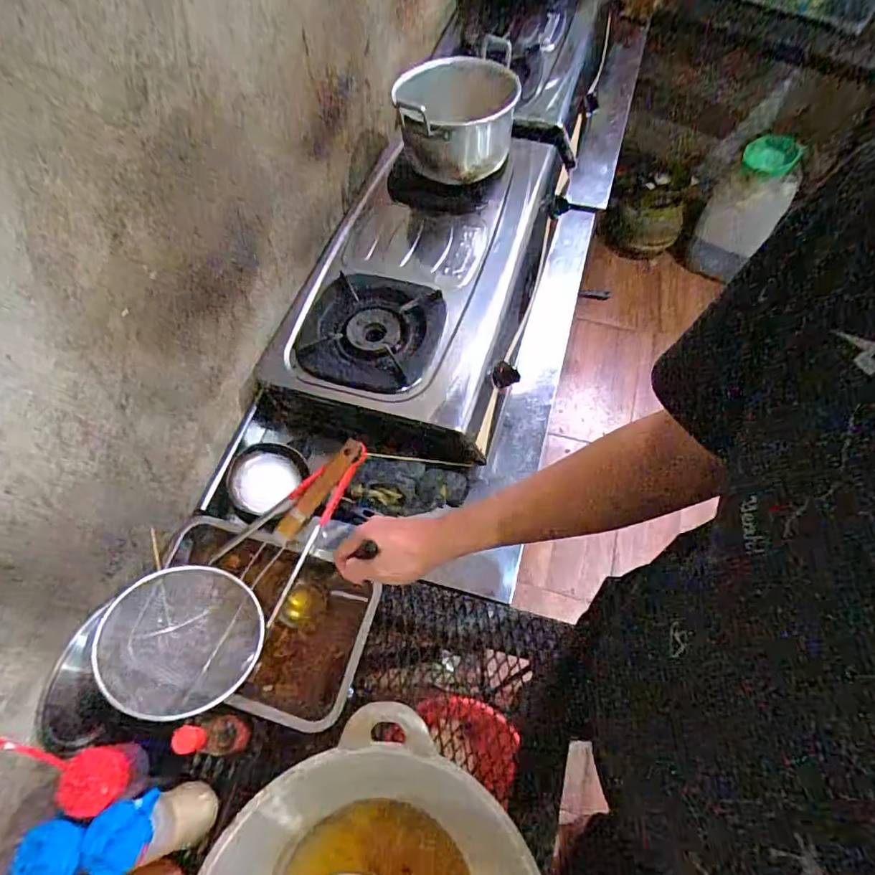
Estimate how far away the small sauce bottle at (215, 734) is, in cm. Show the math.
Edges: (171, 749), (249, 728)
Physical size: about 9.2 cm
Size in the image = sqrt((249 - 171)^2 + (749 - 728)^2) = 81 px
Focal length: about 530 px
Depth = focal length * physical size / size in the image = 530 * 9.2 / 81 = 60.2 cm
